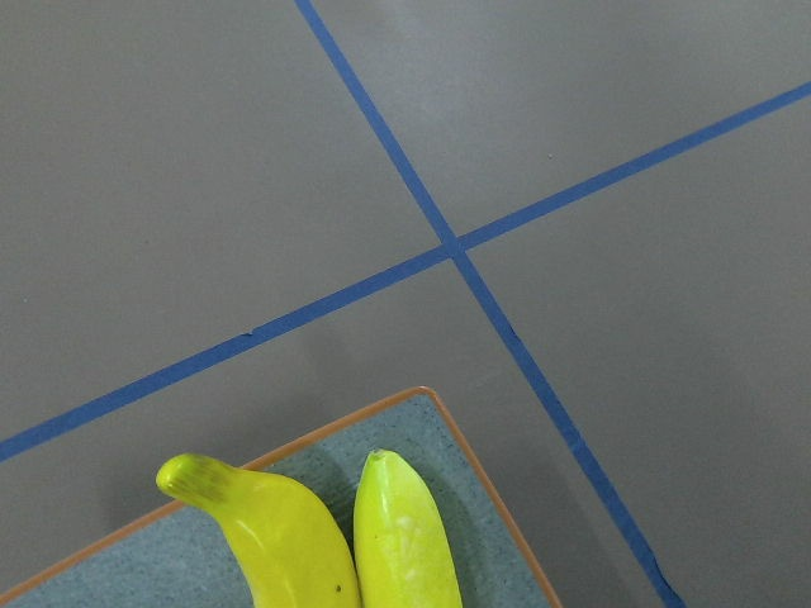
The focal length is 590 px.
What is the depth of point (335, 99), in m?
0.402
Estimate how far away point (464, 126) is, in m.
0.406
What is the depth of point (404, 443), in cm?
26.5
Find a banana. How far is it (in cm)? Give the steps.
Position in the image: (285, 538)
Opposite edges: (235, 556), (313, 494)
Size in the image = √((313 - 235)² + (556 - 494)²) = 100 px
Real size ≈ 3.6 cm
Depth = focal length × real size / size in the image = 590 × 3.6 / 100 = 21.2 cm
